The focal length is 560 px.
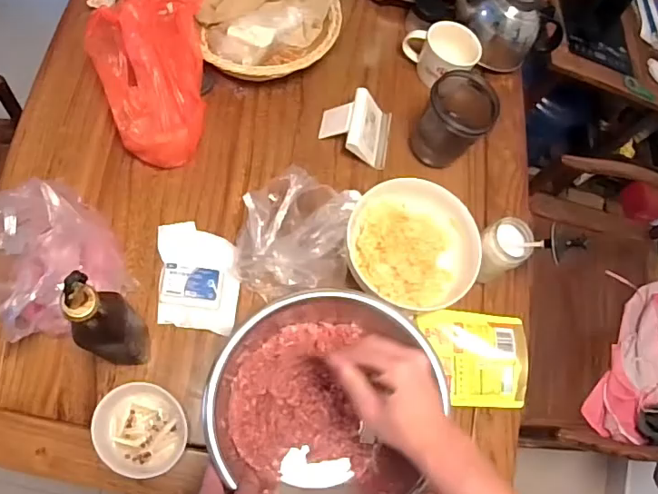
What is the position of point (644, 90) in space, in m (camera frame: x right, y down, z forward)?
(0.762, -0.392, 1.159)

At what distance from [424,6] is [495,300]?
1.577 feet

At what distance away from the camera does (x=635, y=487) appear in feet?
4.418

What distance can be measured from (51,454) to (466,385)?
55.7 centimetres

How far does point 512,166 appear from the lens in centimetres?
85.9

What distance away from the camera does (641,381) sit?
3.703 ft

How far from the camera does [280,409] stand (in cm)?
64.9

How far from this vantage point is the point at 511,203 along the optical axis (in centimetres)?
82.8

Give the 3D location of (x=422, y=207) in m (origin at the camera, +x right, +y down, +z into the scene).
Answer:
(0.129, -0.056, 0.764)

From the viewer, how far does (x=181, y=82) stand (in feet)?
2.322

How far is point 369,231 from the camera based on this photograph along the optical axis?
2.352 feet

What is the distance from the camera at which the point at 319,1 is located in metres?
0.813

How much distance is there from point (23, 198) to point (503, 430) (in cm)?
67.3

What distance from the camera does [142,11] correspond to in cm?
68.9

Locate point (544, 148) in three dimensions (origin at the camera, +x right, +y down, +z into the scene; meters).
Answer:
(0.692, -0.326, 1.688)
